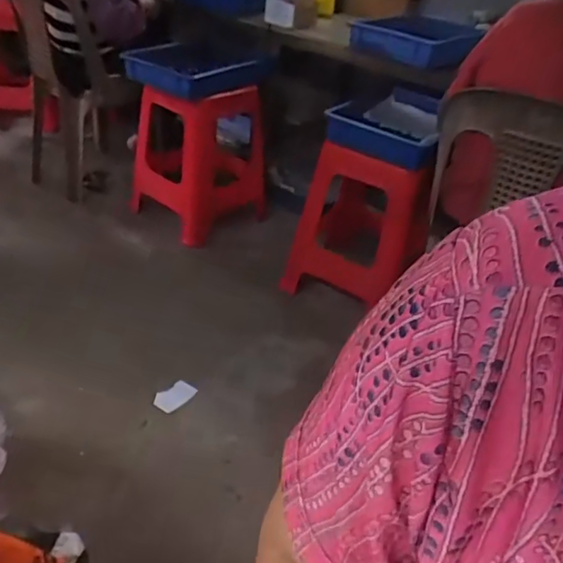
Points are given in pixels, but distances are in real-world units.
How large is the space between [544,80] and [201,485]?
117.6 cm

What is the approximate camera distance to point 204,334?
4.843 ft

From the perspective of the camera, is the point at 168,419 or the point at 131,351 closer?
the point at 168,419

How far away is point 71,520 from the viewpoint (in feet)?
3.375

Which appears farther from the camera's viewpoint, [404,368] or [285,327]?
[285,327]

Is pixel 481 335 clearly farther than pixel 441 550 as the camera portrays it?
No

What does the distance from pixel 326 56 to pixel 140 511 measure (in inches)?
58.43

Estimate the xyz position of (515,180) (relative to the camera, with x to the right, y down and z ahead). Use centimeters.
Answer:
(46.6, -20.2, 111.0)

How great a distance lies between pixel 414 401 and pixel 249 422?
1.116 m

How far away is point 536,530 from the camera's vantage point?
0.674ft

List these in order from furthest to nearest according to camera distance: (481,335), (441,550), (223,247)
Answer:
(223,247)
(441,550)
(481,335)

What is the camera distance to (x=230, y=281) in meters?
2.074

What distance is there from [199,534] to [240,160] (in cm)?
138.4

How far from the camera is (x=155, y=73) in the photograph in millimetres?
1654

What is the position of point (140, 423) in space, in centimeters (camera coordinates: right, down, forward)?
(-31.7, 31.9, 125.2)

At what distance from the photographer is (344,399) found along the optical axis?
0.261m

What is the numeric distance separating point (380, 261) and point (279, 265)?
0.610 m

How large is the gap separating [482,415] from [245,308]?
1.397 meters

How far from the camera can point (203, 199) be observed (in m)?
1.999

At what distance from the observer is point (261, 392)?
136.9 cm

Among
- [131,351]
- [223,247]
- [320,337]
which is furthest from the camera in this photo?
[223,247]

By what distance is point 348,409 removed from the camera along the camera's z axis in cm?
25.6

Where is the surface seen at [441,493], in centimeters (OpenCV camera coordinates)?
(6.3, 8.3, 22.0)
